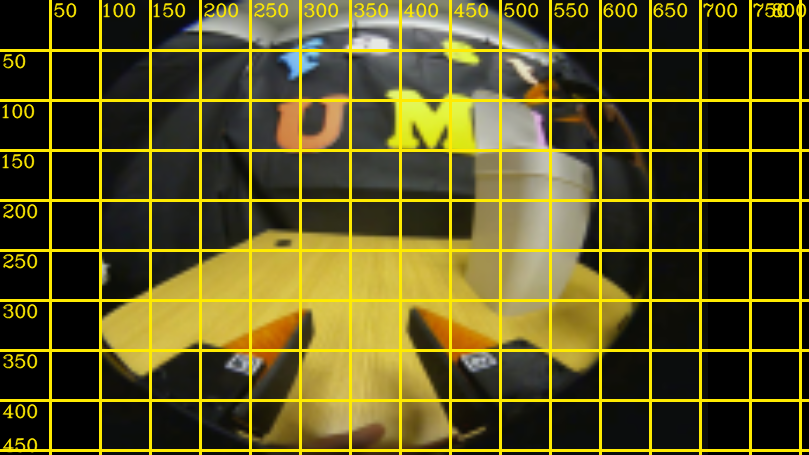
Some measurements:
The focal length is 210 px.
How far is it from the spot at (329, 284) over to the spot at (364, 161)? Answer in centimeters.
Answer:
48.6
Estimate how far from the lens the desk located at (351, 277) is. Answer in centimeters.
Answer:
36.0
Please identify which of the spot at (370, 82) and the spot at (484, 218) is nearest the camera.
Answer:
spot at (484, 218)
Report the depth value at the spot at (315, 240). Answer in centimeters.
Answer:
57.4
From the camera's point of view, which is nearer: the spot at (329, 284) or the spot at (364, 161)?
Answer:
spot at (329, 284)
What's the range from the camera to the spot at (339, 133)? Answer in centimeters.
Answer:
61.8
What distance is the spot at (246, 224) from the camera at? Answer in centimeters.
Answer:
62.1
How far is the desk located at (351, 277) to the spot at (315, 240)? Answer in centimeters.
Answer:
28.4
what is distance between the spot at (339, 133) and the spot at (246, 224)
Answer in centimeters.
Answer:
54.1
